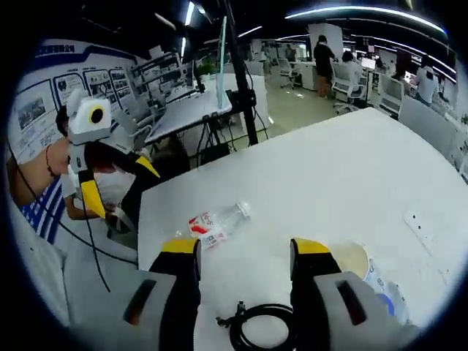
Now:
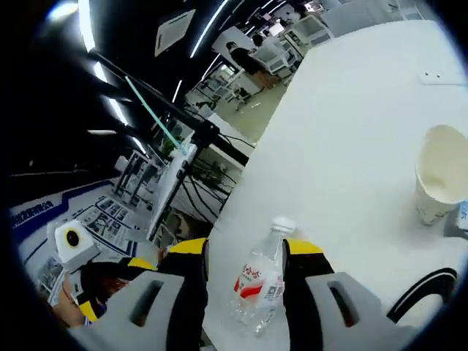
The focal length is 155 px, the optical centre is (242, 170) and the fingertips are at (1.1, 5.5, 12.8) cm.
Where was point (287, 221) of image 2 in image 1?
[247, 207]
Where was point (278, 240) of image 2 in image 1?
[234, 213]
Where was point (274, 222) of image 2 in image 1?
[239, 201]
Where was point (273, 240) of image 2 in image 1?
[230, 210]
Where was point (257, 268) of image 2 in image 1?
[212, 219]
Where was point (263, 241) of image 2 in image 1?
[226, 207]
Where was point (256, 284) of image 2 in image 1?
[205, 227]
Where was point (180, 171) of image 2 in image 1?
[207, 116]
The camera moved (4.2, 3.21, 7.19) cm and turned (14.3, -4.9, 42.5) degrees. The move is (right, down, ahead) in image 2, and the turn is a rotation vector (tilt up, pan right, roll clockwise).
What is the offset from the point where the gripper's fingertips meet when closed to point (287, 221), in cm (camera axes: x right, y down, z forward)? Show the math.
Same point in image 1: (247, 207)
Lens distortion: too large to triangulate
Estimated depth ≈ 18.0 cm
Right of the camera ≈ 5.6 cm
Down from the camera ≈ 6.4 cm
Offset = (right, down, depth) - fingertips = (5.6, 6.4, 18.0) - (1.1, 5.5, 12.8) = (4.5, 0.9, 5.2) cm
Would closing now pinch that exact spot? no
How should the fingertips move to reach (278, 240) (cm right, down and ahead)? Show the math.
Same point in image 1: (234, 213)
Lens distortion: too large to triangulate
Estimated depth ≈ 16.7 cm
Right of the camera ≈ 4.3 cm
Down from the camera ≈ 8.3 cm
Offset = (right, down, depth) - fingertips = (4.3, 8.3, 16.7) - (1.1, 5.5, 12.8) = (3.2, 2.8, 3.9) cm
Would closing now pinch that exact spot? no
